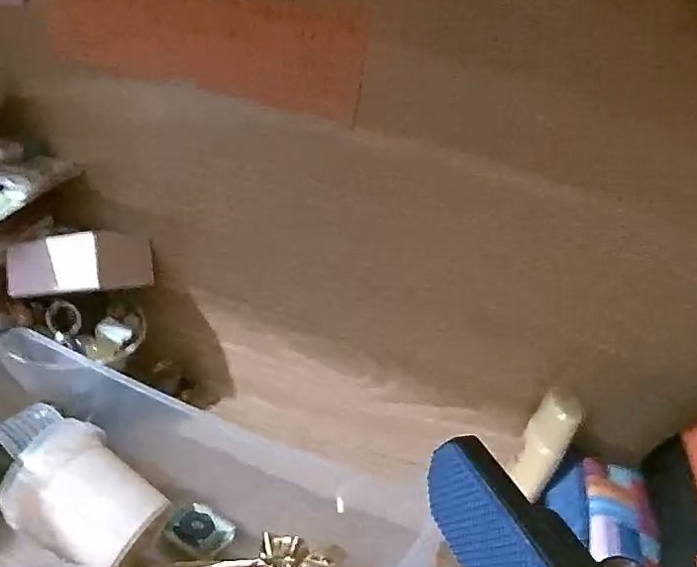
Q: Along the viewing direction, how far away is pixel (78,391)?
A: It's roughly 32cm from the lens.
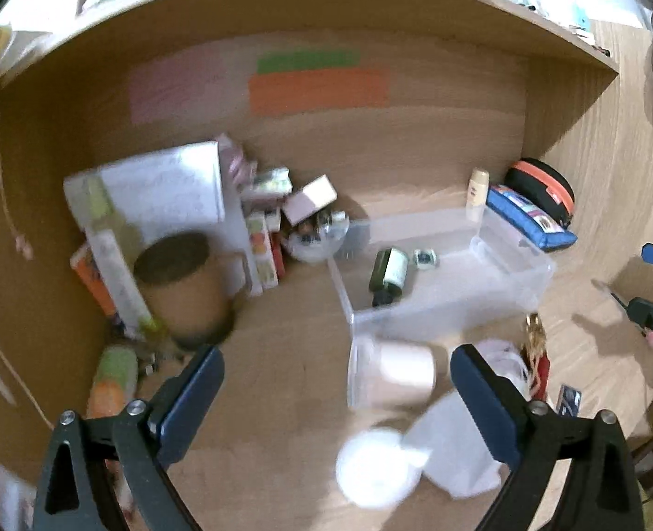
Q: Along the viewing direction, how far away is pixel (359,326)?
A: It's roughly 24cm from the lens.
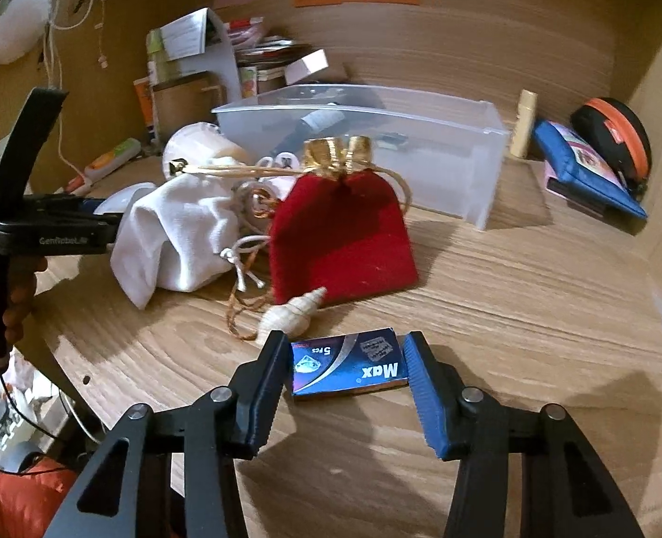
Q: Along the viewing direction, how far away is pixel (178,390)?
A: It's roughly 11cm from the lens.
